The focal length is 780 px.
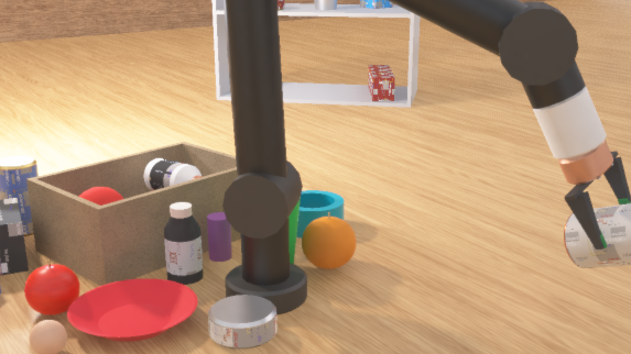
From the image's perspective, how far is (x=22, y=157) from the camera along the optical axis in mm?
1294

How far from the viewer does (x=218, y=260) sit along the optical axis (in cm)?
118.3

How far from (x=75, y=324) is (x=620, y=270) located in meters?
0.77

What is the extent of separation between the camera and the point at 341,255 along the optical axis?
1.12 meters

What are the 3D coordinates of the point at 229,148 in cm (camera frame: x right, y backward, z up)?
(-19.8, -179.5, 6.5)

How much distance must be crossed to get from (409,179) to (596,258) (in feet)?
2.14

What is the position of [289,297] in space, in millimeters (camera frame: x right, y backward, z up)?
(-35, -1015, -158)

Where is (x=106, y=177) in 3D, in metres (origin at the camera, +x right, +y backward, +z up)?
(-0.345, -1.282, -0.001)

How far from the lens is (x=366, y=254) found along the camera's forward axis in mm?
1208

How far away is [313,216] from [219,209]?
15.2cm

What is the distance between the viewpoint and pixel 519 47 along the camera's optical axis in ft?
2.83

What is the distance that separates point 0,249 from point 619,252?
0.84m

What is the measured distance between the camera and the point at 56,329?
2.984 ft

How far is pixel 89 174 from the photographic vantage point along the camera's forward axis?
1257 mm

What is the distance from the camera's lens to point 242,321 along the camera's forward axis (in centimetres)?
92.9

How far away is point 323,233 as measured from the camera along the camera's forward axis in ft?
3.68
